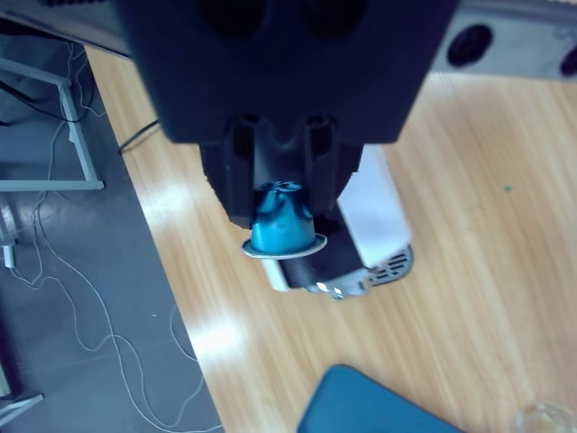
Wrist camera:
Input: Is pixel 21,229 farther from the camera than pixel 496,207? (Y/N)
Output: Y
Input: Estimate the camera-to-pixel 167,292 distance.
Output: 1526 mm
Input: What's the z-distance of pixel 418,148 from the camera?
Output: 320 mm
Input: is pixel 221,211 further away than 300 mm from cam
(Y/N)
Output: Y
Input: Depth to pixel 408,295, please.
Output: 340 mm
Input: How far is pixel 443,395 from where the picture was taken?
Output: 334 mm
